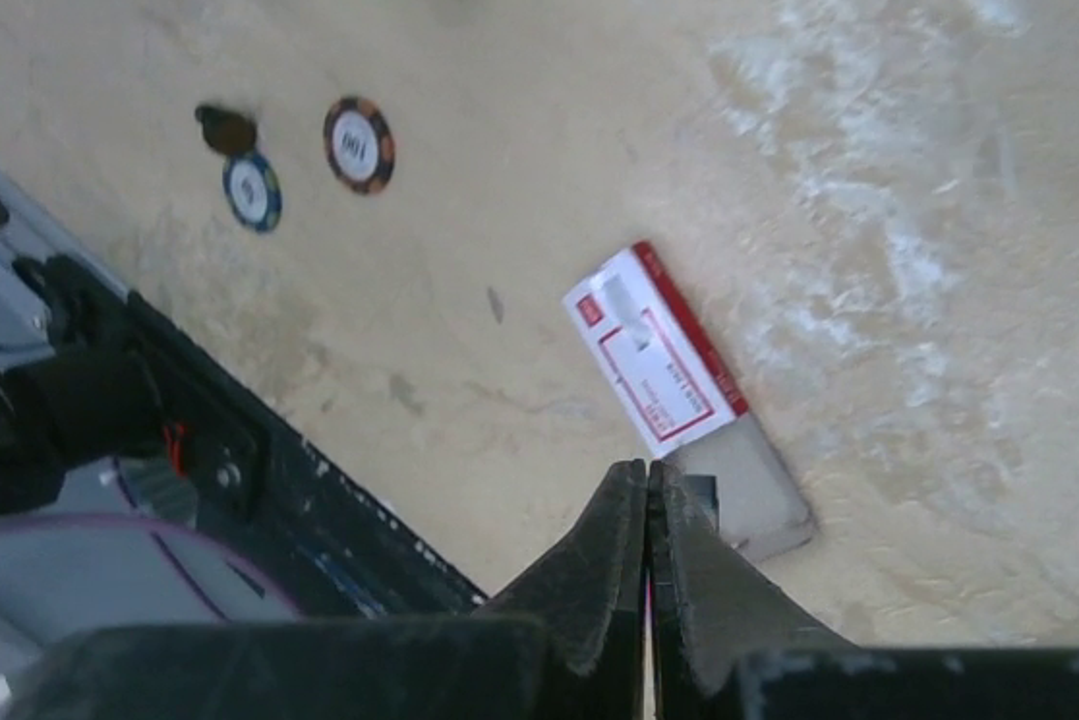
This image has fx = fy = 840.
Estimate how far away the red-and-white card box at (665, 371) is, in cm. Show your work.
Real span ≈ 6.8 cm
Edge pixels: (603, 265), (703, 435)
Apparent span = √((703 - 603)² + (435 - 265)²) = 197 px
Distance = focal length · real span / apparent span = 840 · 6.8 / 197 = 29.0 cm
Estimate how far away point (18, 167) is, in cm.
50.9
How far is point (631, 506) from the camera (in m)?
0.115
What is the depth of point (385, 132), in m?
0.338
